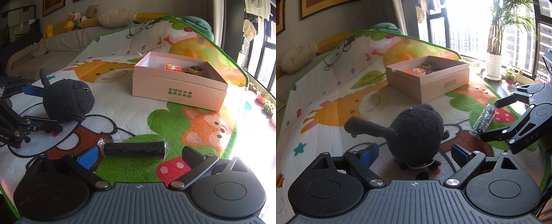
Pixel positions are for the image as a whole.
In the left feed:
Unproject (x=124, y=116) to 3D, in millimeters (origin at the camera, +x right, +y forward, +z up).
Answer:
(-26, 227, 0)

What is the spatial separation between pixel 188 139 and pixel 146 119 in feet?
0.256

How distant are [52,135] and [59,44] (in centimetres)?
186.5

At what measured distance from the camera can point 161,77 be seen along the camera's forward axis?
238 millimetres

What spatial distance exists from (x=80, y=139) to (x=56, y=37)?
6.453ft

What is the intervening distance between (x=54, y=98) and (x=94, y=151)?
102 millimetres

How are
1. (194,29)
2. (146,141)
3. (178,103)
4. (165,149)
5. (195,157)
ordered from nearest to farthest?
(195,157)
(165,149)
(146,141)
(178,103)
(194,29)

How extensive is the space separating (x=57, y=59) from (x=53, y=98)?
122.3 centimetres

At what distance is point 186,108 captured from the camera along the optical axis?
0.254 metres

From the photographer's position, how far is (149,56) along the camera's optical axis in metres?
0.373

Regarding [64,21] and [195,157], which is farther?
[64,21]

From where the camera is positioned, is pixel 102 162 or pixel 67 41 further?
pixel 67 41

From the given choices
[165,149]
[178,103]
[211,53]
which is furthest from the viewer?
[211,53]

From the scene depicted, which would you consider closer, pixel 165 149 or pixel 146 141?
pixel 165 149

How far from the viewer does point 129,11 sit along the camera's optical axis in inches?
36.17

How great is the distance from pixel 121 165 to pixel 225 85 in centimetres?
23.8

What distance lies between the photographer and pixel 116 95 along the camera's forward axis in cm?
28.3

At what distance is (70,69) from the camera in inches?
16.53

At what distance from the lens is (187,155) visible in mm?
118

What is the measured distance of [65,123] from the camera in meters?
0.204

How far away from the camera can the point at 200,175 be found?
0.063m

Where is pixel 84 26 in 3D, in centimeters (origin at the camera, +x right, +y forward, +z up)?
(-66.9, 115.9, 109.0)

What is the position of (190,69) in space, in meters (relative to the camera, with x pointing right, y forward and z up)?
(0.156, 0.359, 0.146)
